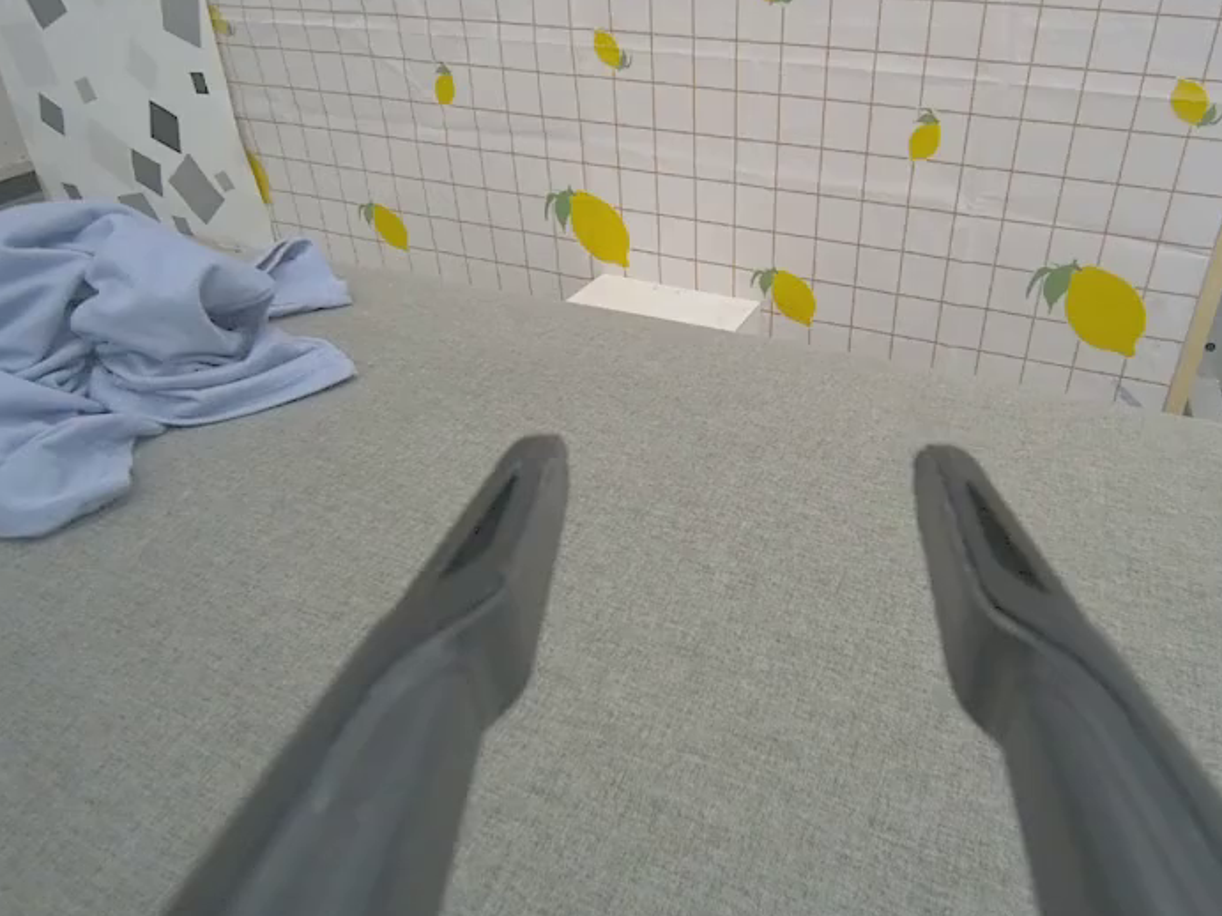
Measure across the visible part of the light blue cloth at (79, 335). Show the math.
Physical size ≈ 11.8 cm
Edges: (13, 209), (134, 441)
Apparent size = √((134 − 13)² + (441 − 209)²) = 262 px
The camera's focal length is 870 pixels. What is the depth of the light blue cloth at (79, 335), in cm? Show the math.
Distance = focal length × physical size / apparent size = 870 × 11.8 / 262 = 39.2 cm
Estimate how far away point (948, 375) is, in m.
0.454
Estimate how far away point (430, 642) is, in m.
0.076
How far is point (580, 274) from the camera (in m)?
1.124
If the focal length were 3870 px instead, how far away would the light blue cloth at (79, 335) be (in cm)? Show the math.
Distance = focal length × physical size / apparent size = 3870 × 11.8 / 262 = 174.3 cm
